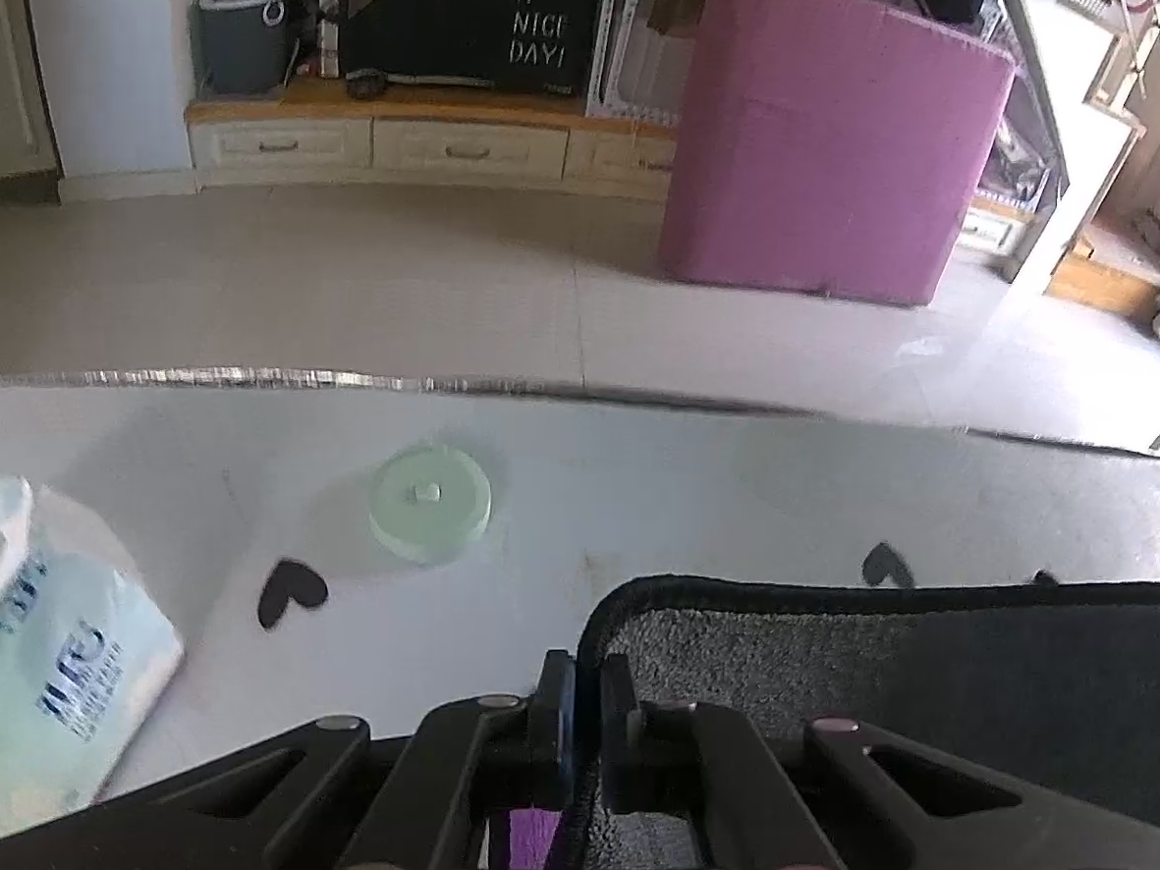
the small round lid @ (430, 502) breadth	5.0 cm
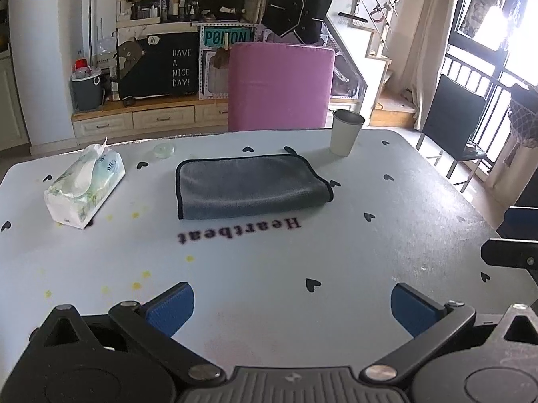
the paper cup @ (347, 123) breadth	6.4 cm
